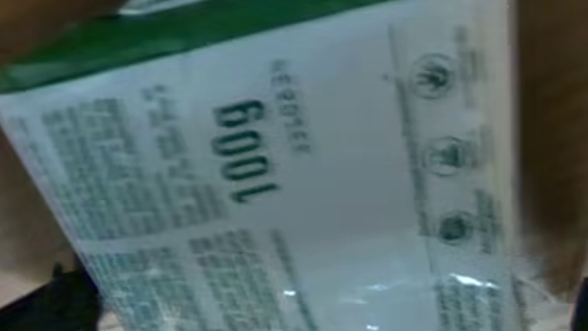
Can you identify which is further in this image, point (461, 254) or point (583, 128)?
point (583, 128)

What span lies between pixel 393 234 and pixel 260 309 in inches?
0.76

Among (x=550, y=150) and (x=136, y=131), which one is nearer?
(x=136, y=131)

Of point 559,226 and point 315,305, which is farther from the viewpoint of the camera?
point 559,226

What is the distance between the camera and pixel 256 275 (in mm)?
64

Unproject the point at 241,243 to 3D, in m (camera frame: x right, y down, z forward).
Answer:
(-0.006, 0.009, 0.062)

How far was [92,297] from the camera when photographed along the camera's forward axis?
0.326 ft

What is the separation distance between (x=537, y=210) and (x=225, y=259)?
2.26 inches

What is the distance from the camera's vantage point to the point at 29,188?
9.1 cm

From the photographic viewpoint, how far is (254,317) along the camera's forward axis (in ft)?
0.221

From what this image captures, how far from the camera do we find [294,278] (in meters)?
0.064

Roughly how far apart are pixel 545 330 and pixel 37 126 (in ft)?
0.320

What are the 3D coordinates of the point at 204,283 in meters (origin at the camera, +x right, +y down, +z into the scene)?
(-0.011, 0.014, 0.065)

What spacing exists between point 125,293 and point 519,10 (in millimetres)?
66

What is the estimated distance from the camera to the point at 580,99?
80mm

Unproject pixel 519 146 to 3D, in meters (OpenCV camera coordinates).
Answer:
(0.037, -0.003, 0.084)

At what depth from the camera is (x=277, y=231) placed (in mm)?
61

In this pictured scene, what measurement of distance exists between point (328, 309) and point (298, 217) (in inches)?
0.56

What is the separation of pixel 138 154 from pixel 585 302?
0.078m

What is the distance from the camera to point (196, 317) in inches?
2.68

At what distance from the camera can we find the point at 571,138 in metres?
0.083
